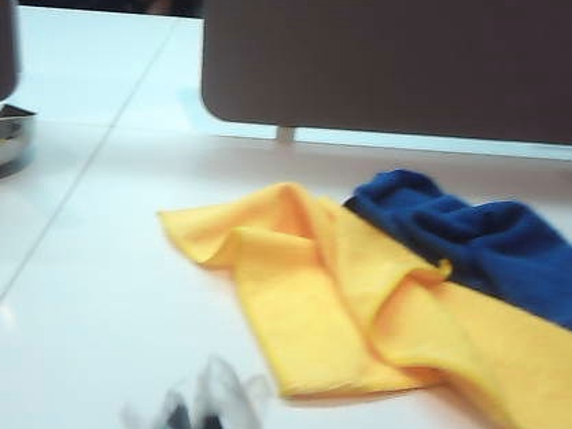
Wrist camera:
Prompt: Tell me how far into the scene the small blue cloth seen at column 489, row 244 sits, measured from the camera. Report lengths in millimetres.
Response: Its depth is about 477 millimetres.

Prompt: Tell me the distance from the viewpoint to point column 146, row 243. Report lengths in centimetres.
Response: It's roughly 48.3 centimetres from the lens.

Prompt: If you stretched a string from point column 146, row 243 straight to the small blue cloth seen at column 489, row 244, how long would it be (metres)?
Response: Around 0.261 metres, point to point.

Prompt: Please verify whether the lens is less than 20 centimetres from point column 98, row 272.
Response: No.

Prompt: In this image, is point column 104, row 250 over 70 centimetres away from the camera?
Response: No.

